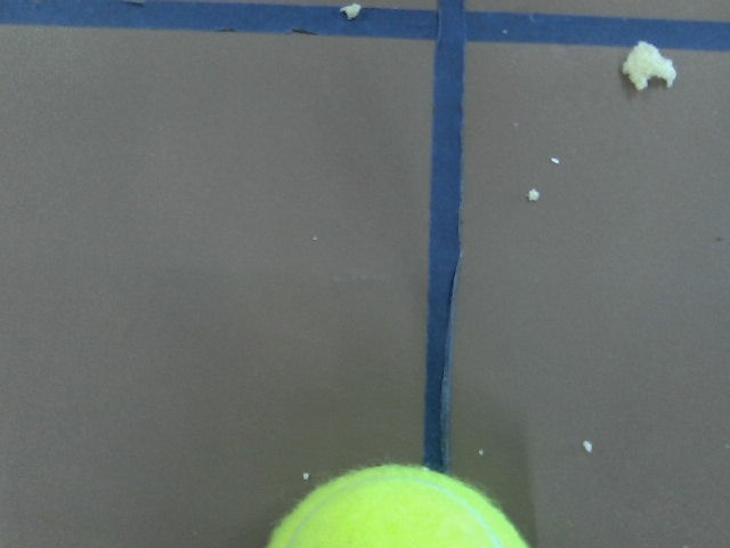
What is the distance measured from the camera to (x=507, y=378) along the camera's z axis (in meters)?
0.159

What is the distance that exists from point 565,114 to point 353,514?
134 mm

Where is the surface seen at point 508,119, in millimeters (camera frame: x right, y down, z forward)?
(45, -49, 166)

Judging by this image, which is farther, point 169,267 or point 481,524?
point 169,267

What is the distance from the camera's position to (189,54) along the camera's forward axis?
16.9 centimetres

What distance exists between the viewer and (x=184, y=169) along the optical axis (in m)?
0.166

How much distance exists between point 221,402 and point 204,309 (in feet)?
0.093

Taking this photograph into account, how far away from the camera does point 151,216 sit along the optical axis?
164 mm

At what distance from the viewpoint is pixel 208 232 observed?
0.538 feet

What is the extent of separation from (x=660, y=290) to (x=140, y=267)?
0.159 metres

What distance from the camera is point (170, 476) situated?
0.158 meters

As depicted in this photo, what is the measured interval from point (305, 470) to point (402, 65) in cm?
12.8

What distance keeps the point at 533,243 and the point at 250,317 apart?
0.089 m

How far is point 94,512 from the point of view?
0.515 feet

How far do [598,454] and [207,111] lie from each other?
0.159 metres

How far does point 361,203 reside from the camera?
164 millimetres

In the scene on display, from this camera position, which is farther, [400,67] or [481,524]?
[400,67]

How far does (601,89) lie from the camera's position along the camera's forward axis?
167 millimetres

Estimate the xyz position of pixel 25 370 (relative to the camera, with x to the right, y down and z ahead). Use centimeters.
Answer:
(-10.3, 2.8, 16.1)

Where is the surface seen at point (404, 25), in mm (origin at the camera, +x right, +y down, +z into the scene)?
(12, -80, 169)
